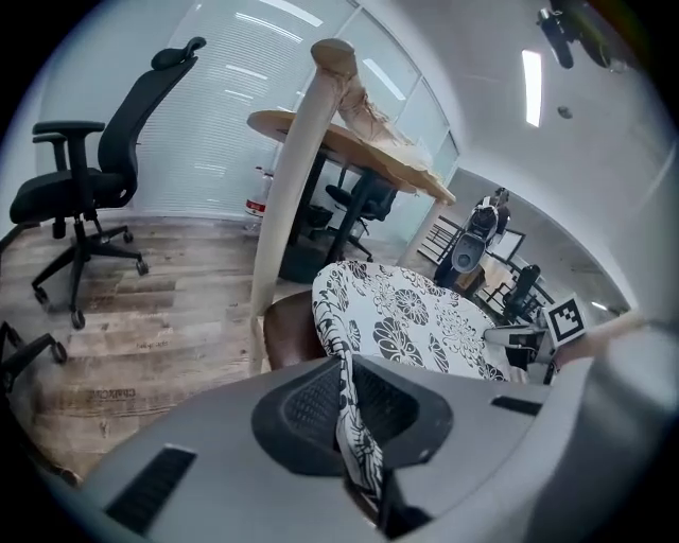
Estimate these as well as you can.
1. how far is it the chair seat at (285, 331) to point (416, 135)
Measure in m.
2.626 m
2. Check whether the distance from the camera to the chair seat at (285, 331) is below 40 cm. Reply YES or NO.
YES
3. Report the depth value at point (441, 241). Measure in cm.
296.4 cm
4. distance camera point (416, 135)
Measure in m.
1.618 m
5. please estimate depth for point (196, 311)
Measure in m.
0.499 m
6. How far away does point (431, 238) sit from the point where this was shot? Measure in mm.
3183 mm
